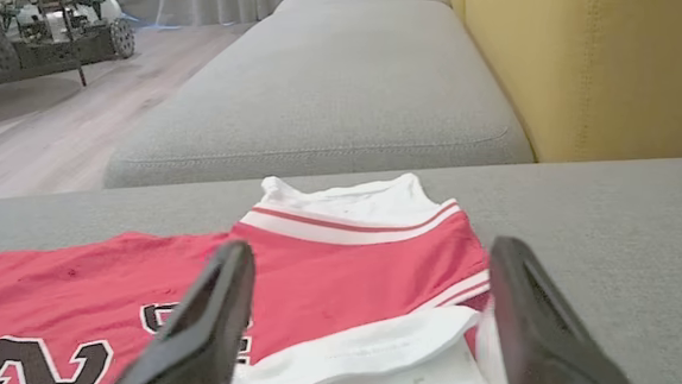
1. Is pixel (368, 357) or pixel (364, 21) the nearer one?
pixel (368, 357)
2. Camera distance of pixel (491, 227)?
406 mm
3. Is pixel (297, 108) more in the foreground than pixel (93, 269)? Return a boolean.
false
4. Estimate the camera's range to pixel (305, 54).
1026 mm
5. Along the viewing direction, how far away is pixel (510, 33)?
849 mm
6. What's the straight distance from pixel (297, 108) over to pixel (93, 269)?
417 mm
